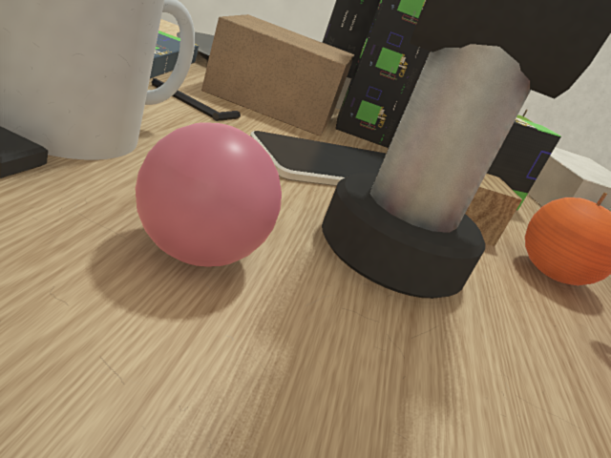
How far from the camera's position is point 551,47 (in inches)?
9.01

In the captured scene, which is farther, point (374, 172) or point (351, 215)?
point (374, 172)

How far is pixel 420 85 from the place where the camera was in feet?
0.886

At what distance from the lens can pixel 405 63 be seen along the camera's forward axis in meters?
0.508

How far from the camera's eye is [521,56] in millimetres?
238

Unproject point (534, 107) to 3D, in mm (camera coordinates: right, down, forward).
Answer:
(1854, -987, 4078)

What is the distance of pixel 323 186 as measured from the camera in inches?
15.22

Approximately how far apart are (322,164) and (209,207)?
212 mm

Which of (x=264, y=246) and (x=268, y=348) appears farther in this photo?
(x=264, y=246)

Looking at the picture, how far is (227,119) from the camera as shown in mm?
451

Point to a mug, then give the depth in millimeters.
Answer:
(84, 72), 271 millimeters

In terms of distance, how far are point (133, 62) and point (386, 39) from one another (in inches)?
11.55

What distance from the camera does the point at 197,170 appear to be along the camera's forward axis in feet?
0.667

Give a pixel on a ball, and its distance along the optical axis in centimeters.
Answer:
[208, 194], 20.3 centimeters

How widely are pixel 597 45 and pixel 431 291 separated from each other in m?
0.142

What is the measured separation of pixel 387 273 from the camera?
0.903 feet

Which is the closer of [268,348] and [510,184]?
[268,348]

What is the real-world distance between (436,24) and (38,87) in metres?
0.209

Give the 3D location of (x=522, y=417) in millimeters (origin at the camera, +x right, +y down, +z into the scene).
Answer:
(97, 84, 224)
